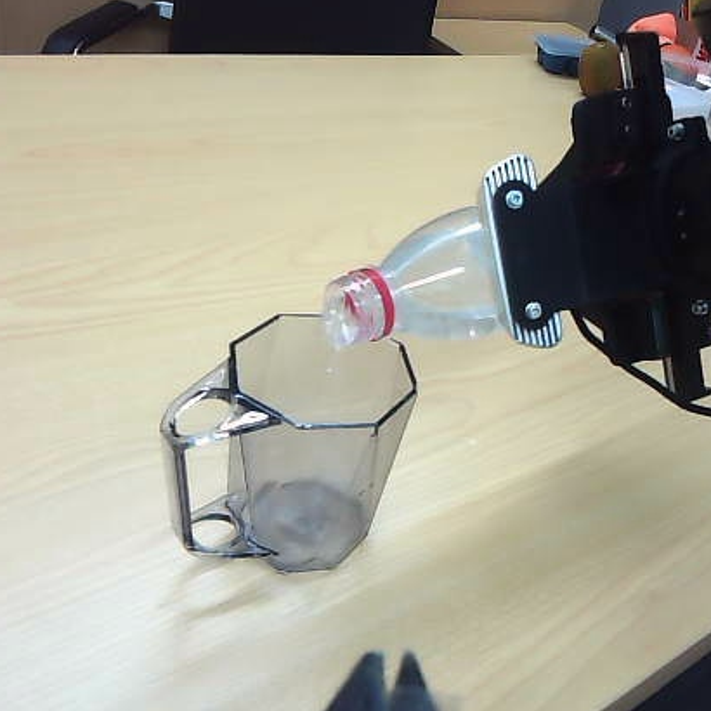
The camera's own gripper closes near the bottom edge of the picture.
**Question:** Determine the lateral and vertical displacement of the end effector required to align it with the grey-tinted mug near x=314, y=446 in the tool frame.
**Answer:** 5.4 cm left, 10.2 cm down

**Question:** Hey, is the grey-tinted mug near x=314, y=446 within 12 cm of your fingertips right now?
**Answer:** no

